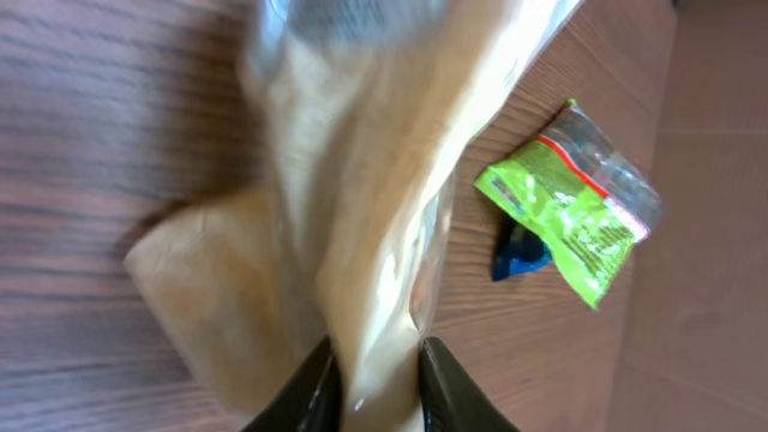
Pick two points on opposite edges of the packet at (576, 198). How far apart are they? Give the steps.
Physical size ≈ 13.4 cm
Edges: (525, 144), (628, 253)
Size in pixels = √((628 − 525)² + (253 − 144)²) = 150 px
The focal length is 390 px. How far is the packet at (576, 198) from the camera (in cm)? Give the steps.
Distance from the camera = focal length × physical size ÷ size in pixels = 390 × 13.4 ÷ 150 = 34.8 cm
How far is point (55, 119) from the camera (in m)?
0.14
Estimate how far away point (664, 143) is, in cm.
63.1
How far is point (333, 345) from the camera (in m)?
0.09
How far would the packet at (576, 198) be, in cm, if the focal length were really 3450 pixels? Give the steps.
Distance from the camera = focal length × physical size ÷ size in pixels = 3450 × 13.4 ÷ 150 = 308.2 cm
